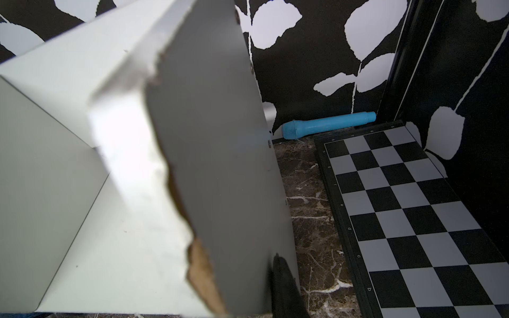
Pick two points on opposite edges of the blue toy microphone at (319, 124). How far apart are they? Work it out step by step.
Physical size ~ 23.7 cm
Endpoints: (282, 131), (375, 114)
Size in the image = sqrt((375 - 282)**2 + (131 - 114)**2) = 95 px
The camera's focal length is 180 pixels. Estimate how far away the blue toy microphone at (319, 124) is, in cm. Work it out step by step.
Distance from the camera = focal length * physical size / size in the image = 180 * 23.7 / 95 = 44.9 cm
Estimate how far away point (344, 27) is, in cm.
32.5
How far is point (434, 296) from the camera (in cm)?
22.6
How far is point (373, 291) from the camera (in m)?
0.245
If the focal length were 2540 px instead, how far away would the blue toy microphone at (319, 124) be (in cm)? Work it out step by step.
Distance from the camera = focal length * physical size / size in the image = 2540 * 23.7 / 95 = 633.7 cm
